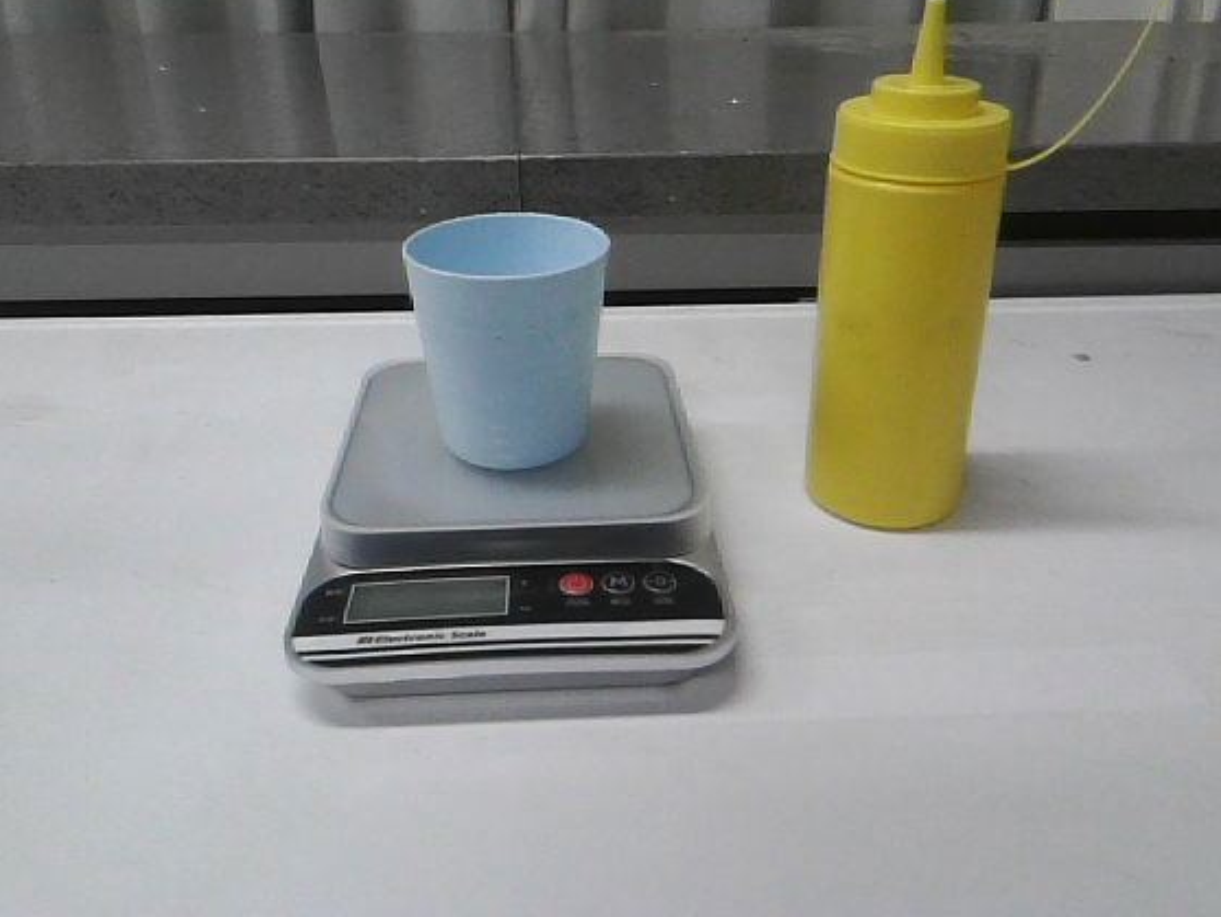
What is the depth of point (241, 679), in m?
0.359
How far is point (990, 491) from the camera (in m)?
0.463
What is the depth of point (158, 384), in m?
0.578
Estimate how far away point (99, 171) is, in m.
0.627
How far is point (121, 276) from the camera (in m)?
0.671
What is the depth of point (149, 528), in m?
0.447
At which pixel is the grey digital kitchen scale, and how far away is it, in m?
(436, 572), 0.377 m
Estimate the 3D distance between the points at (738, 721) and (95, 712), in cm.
20.5
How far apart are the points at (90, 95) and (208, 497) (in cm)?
97.6
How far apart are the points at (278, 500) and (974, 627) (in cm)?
28.6
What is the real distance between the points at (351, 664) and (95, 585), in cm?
13.9
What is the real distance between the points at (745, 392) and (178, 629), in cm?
29.6
